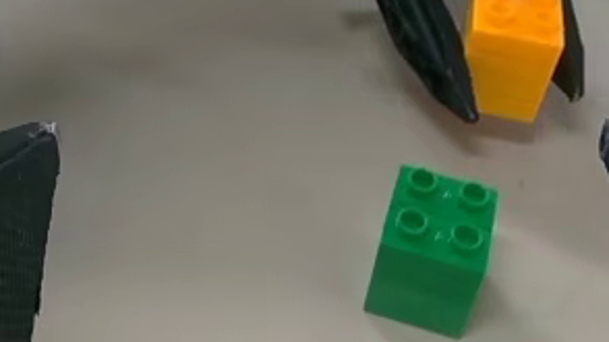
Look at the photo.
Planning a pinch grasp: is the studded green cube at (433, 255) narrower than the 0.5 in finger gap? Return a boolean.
false
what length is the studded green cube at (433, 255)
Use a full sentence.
Along its longest axis, the studded green cube at (433, 255) measures 1.8 in.
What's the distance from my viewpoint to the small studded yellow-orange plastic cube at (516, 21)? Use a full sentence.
The distance between the camera and the small studded yellow-orange plastic cube at (516, 21) comes out to 11.4 in.
